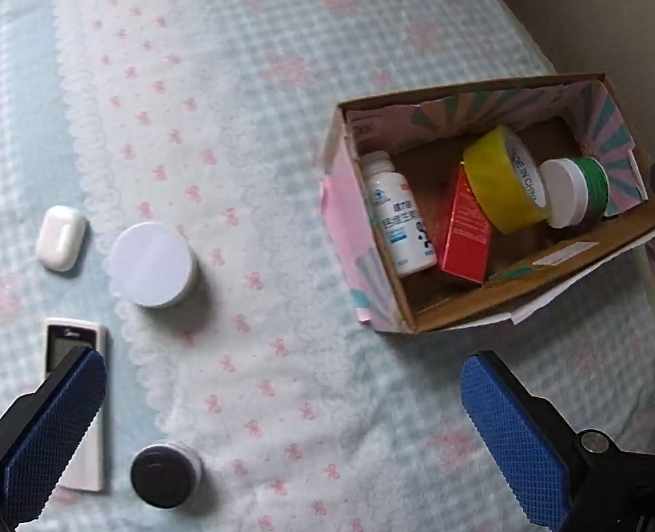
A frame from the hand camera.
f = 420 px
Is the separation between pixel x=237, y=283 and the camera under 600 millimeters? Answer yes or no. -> Yes.
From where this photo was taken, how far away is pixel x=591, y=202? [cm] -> 35.3 centimeters.
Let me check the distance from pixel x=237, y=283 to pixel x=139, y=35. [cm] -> 29.6 centimeters.
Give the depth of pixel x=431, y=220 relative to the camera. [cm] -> 39.1 centimeters.
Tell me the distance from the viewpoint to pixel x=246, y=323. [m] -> 0.356 meters.
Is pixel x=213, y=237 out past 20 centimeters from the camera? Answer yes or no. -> Yes.
